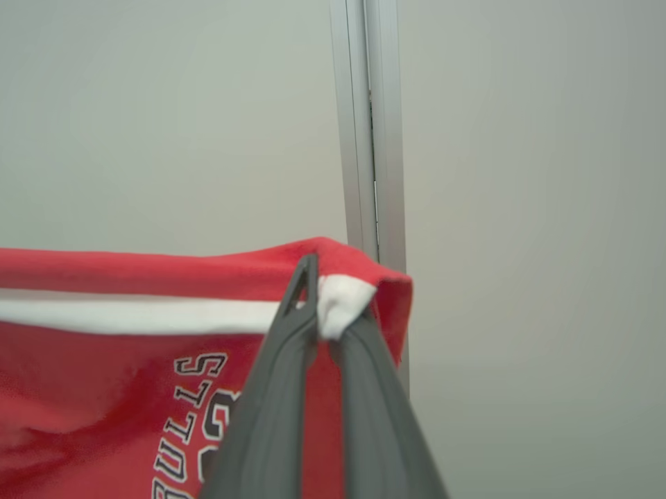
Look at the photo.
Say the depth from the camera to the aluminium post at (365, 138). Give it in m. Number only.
0.399
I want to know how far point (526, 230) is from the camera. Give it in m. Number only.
0.376
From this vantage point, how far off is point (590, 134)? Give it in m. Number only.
0.338
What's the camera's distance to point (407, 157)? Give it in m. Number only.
0.388
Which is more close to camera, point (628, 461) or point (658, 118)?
point (658, 118)
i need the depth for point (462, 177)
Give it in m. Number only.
0.378
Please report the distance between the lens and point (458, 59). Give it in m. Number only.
0.351
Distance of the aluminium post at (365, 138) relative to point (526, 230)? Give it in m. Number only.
0.208
